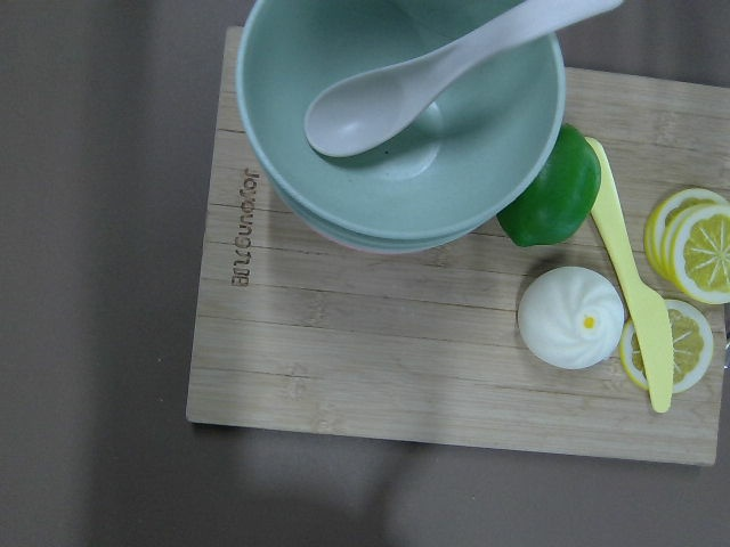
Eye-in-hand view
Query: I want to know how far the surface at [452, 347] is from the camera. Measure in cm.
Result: About 32 cm from the camera.
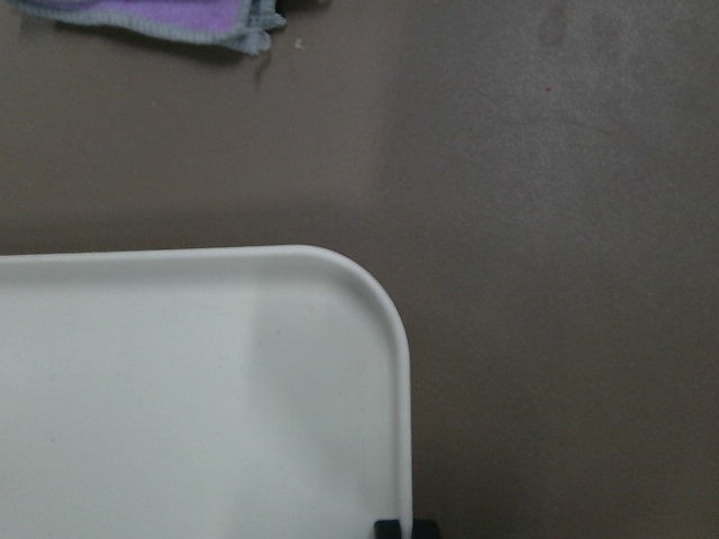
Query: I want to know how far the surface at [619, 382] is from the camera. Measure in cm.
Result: About 17 cm from the camera.
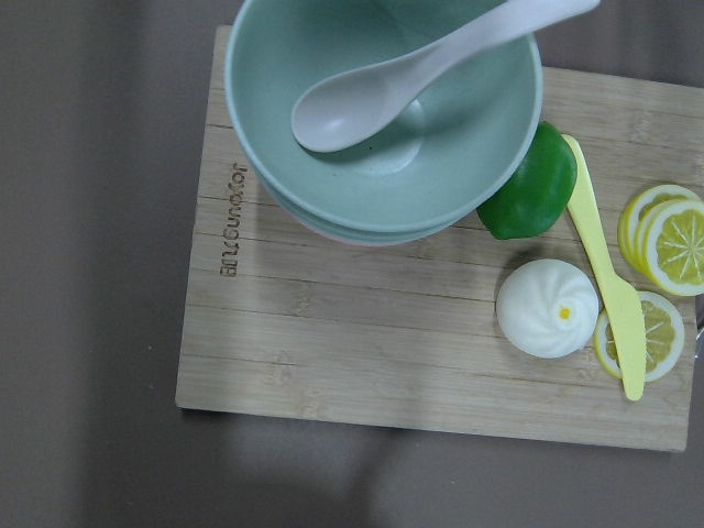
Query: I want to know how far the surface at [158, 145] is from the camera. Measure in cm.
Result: About 33 cm from the camera.
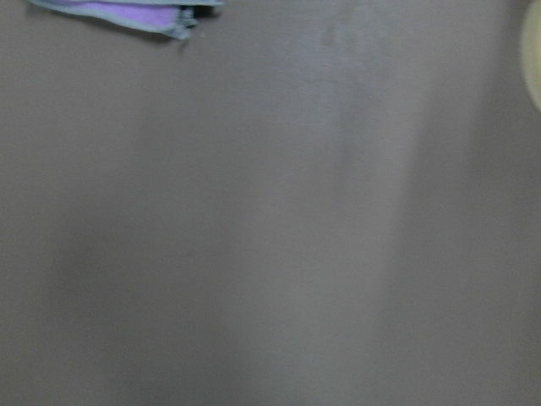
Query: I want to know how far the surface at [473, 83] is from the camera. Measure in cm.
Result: About 30 cm from the camera.
